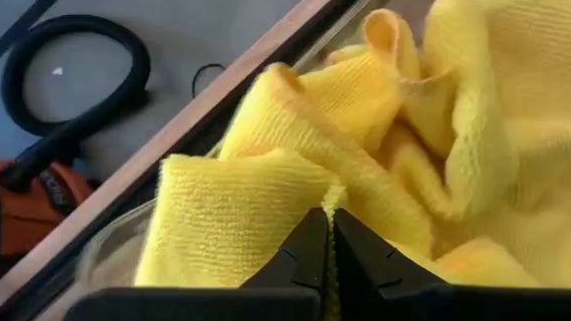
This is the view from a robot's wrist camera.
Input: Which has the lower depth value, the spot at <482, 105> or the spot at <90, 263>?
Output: The spot at <482, 105>.
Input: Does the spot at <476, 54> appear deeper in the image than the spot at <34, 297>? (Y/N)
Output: N.
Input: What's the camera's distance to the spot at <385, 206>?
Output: ~0.113m.
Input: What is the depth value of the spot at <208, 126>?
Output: ~0.234m.
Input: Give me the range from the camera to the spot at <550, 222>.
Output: ~0.129m.
